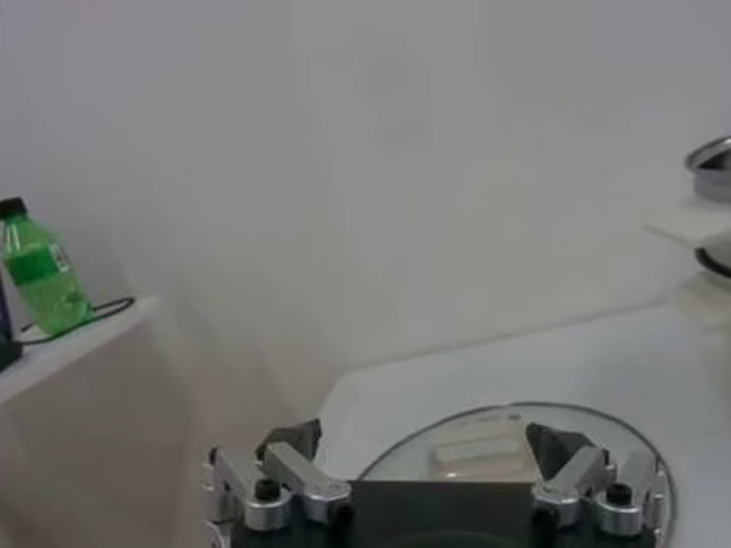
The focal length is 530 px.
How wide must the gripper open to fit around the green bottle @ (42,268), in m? 0.065 meters or so.
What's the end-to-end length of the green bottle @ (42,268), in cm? It's about 16.7 centimeters long.
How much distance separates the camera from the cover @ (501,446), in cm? 42.8 centimeters, roughly.
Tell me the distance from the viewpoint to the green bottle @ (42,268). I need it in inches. 24.6 inches, roughly.
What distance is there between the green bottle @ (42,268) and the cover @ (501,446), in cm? It's about 56.7 centimeters.
